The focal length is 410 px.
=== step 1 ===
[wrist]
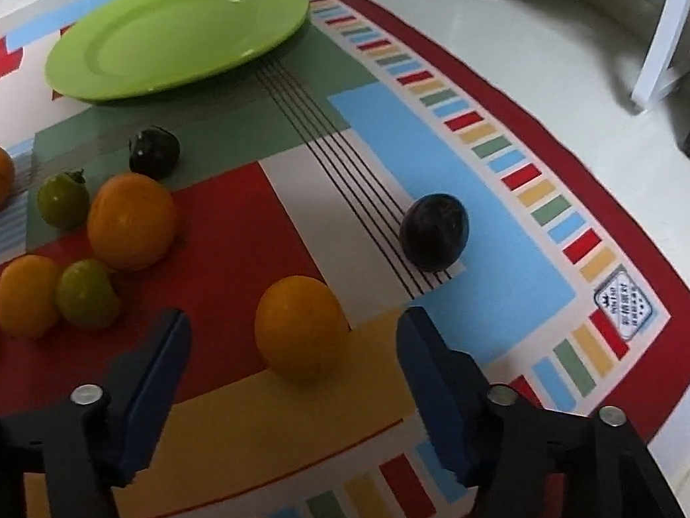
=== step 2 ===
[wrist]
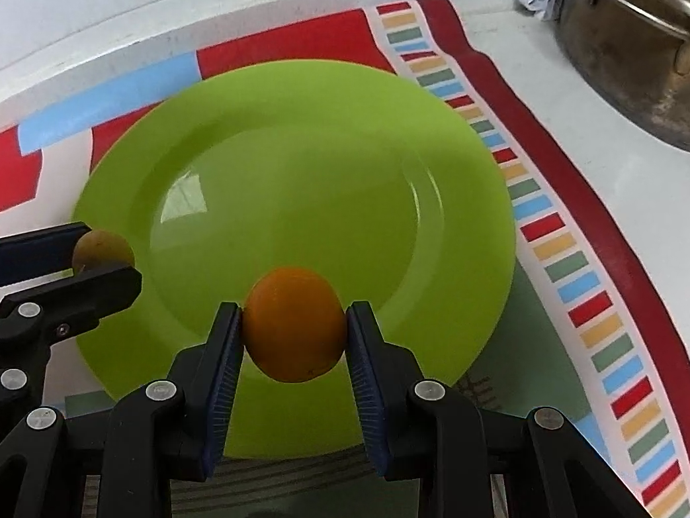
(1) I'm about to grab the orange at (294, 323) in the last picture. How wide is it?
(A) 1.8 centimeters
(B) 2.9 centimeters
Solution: (B) 2.9 centimeters
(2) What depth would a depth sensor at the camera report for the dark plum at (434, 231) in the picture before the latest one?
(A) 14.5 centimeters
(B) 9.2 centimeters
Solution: (A) 14.5 centimeters
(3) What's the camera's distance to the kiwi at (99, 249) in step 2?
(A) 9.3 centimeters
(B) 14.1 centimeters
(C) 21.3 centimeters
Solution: (B) 14.1 centimeters
